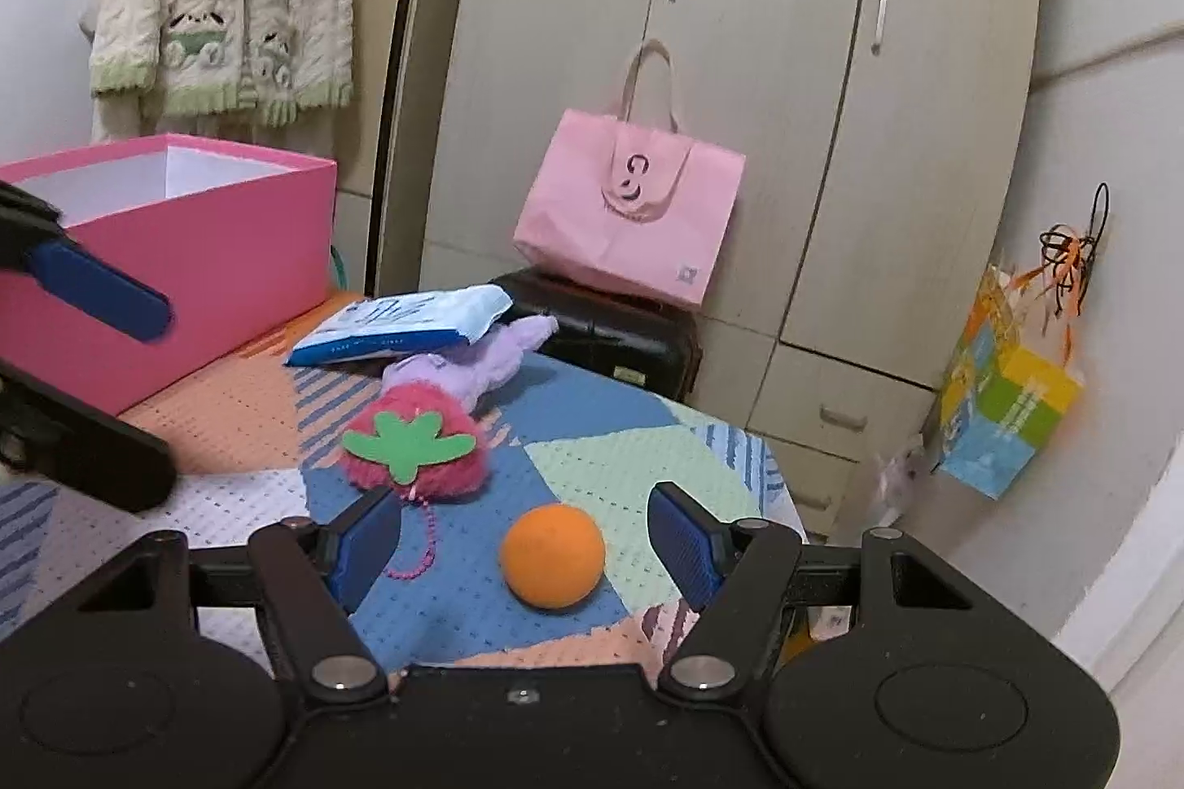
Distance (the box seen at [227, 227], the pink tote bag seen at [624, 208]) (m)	0.69
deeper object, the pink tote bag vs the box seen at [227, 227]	pink tote bag
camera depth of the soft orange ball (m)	0.22
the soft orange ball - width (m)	0.04
